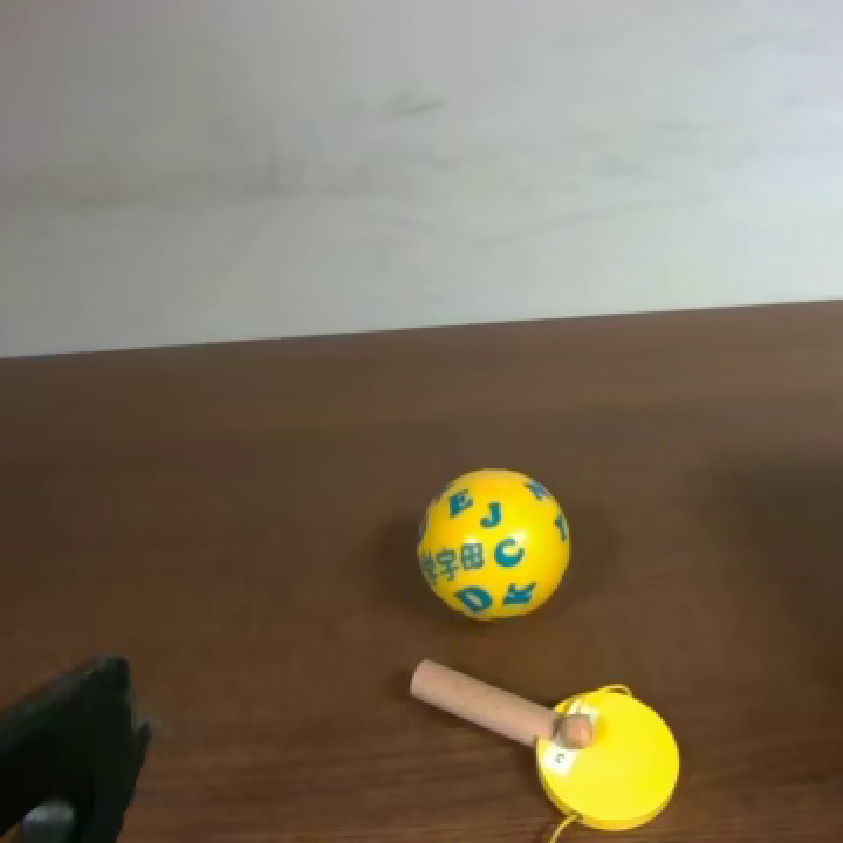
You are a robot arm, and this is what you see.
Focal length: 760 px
The wooden handle at 485,703: lateral and vertical shift needed to align the TCP?
[A] left 0.01 m, up 0.15 m
[B] left 0.01 m, down 0.15 m

[B]

Say whether the yellow lettered ball at 492,546 is less than 0.09 m from the pincer tips.
[A] Yes
[B] No

[B]

camera to the wooden handle at 485,703 distance pls
[A] 0.14 m
[B] 0.03 m
[C] 0.07 m
[D] 0.28 m

[D]

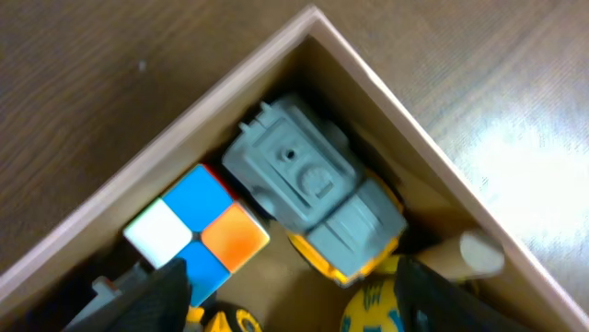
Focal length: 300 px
Say whether the colour cube is less than 0.05 m from the pincer tips.
[A] No
[B] Yes

[A]

camera to the wooden peg distance pls
[A] 0.20 m
[B] 0.11 m

[B]

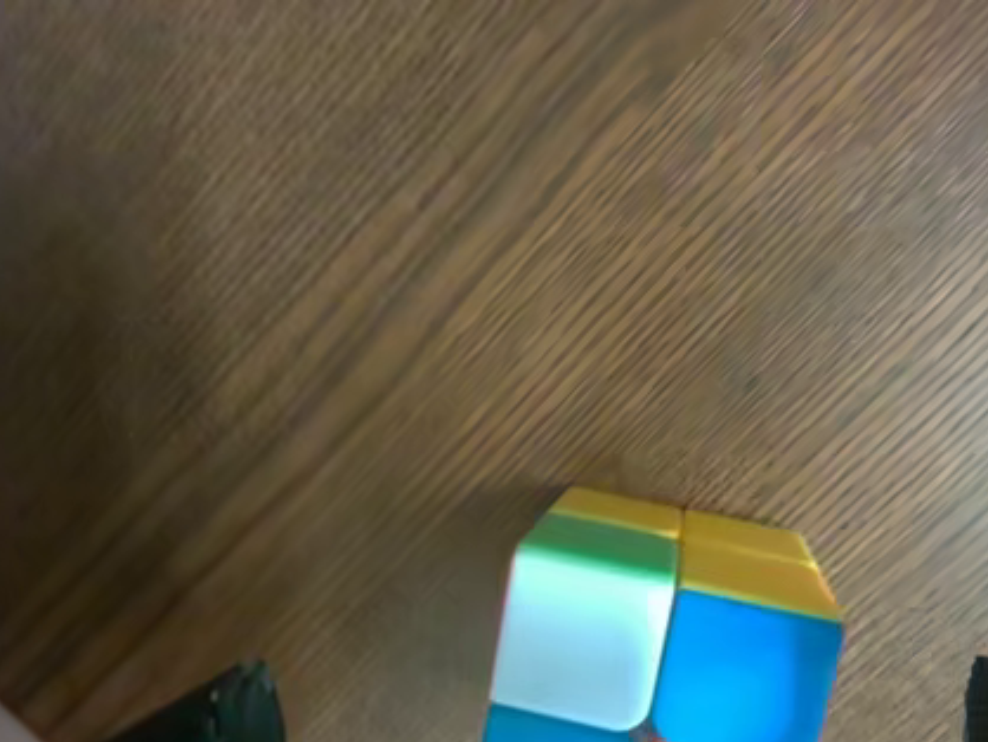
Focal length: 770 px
Say whether the two-by-two colour cube at 660,698 is less than 0.0096 m from the pincer tips.
[A] No
[B] Yes

[A]

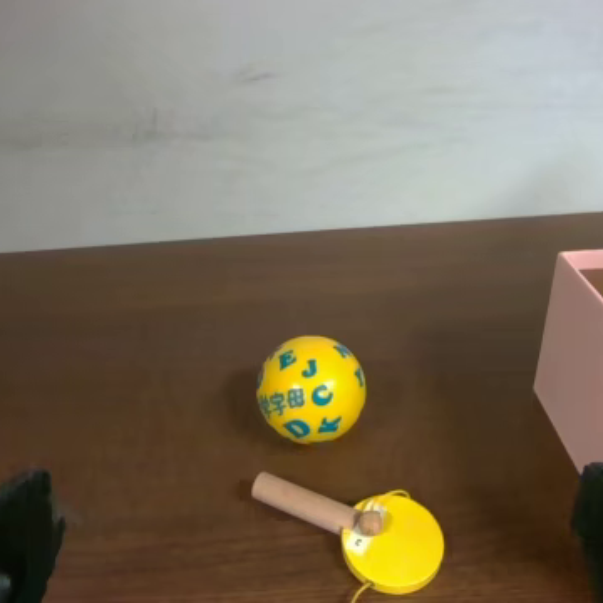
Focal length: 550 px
Say whether the wooden handle at 307,503 is less than 0.1 m from the pincer tips.
[A] Yes
[B] No

[B]

